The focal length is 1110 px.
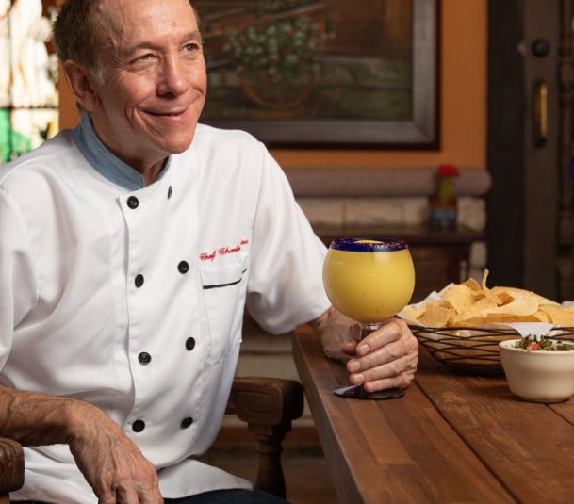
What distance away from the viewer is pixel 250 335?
13.4ft

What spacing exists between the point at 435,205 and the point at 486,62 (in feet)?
1.94

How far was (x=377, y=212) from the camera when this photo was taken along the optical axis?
425 centimetres

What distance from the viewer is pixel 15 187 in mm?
1551

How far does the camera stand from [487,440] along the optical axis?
123 cm

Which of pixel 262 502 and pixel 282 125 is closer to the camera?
pixel 262 502

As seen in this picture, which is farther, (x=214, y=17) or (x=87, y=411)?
(x=214, y=17)

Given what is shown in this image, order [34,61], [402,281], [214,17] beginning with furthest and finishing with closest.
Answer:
[34,61]
[214,17]
[402,281]

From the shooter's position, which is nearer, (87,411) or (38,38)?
(87,411)

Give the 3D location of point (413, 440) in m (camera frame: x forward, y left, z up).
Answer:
(1.24, -0.14, -0.21)

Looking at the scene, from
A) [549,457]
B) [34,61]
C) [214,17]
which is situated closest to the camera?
[549,457]

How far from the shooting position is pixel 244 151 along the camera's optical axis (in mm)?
1853

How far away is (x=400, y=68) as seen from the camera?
414 centimetres

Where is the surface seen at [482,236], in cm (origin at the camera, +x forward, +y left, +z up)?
(402, -70, 5)

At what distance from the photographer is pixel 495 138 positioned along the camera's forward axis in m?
4.23

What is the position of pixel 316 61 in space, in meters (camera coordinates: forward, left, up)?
(4.11, -0.11, 0.70)

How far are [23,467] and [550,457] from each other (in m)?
0.58

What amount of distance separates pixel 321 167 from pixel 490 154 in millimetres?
642

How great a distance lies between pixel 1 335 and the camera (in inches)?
58.6

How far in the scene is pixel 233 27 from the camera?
408 centimetres

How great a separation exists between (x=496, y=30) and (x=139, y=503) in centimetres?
321

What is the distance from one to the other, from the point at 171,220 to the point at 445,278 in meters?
2.28

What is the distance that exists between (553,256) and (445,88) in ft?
2.51
